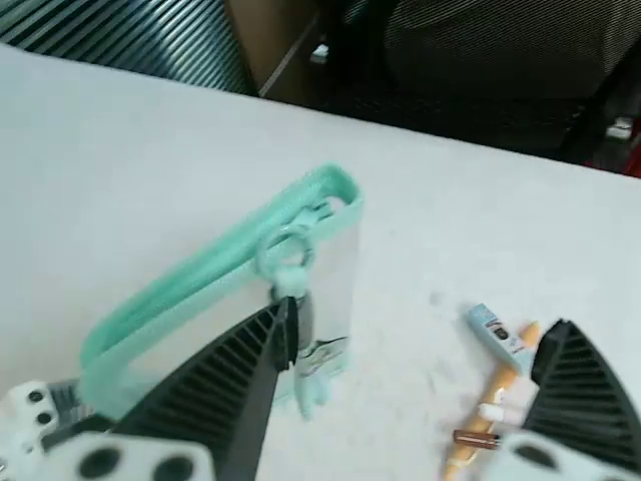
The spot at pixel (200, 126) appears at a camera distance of 20.5 inches.
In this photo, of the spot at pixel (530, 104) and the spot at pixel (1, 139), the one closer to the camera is the spot at pixel (1, 139).
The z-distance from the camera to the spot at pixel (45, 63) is 23.8 inches.
